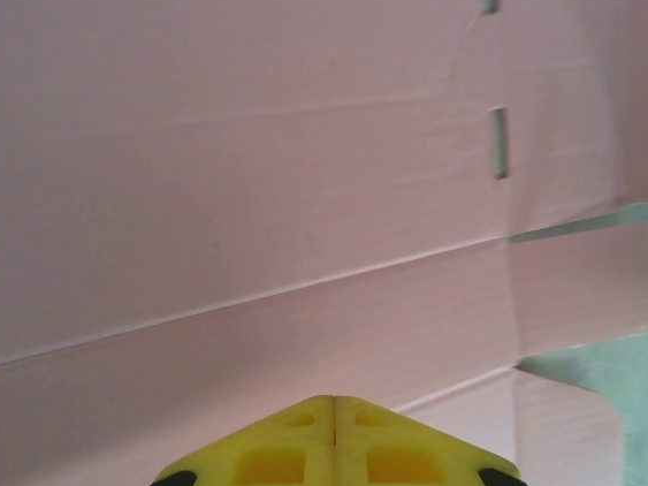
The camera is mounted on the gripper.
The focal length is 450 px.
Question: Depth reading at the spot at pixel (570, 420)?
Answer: ~6.2 inches

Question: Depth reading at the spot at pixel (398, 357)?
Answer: ~5.0 inches

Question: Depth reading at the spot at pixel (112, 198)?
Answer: ~3.8 inches

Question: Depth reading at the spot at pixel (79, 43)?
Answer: ~3.6 inches

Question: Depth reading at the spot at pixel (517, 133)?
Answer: ~5.2 inches

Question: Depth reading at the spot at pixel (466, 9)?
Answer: ~4.8 inches

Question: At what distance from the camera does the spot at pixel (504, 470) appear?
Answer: ~2.4 inches

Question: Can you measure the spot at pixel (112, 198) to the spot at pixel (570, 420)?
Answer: ~6.4 inches

